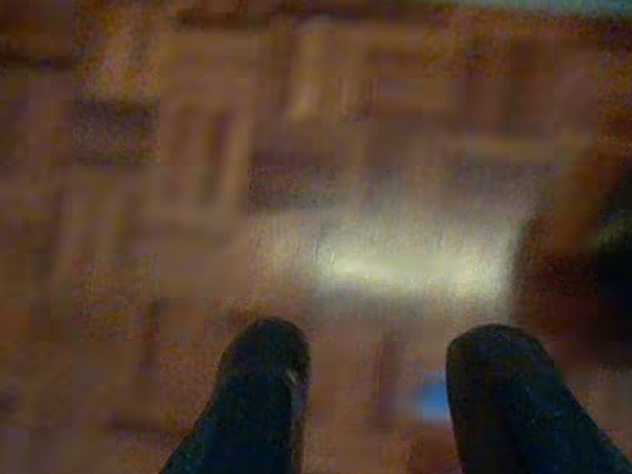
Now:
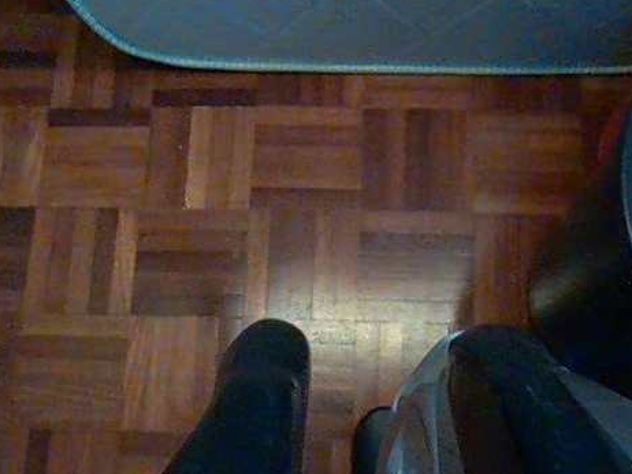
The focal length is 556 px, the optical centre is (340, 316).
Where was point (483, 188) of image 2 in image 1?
[571, 118]
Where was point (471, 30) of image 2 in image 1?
out of view
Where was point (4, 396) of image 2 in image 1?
[125, 270]
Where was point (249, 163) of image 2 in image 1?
[357, 78]
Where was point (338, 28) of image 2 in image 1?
out of view
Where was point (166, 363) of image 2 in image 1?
[269, 253]
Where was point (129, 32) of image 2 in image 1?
out of view
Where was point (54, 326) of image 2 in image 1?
[171, 212]
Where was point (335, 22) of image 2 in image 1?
out of view
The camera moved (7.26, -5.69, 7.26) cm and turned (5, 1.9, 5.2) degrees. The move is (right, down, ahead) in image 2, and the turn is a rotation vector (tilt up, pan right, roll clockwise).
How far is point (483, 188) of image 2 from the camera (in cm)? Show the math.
Match in image 1: (571, 118)
Lens distortion: small
Without the rotation = (571, 118) rotated by (-5, -1.9, -5.2) degrees = (528, 155)
Parallax in x = 528 - 483 = 45 px
Pixels from centre = 528 - 340 = 188 px
Depth = (focal length * move right - pixels from centre * move ahead) / parallax = (556 * 7.26 - 188 * 7.26) / 45 = (4036.56 - 1364.88) / 45 = 2671.68 / 45 = 59.4 cm
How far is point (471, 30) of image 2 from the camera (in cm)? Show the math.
Match in image 1: out of view, so can't triangulate
Estimated depth ~ 52.8 cm
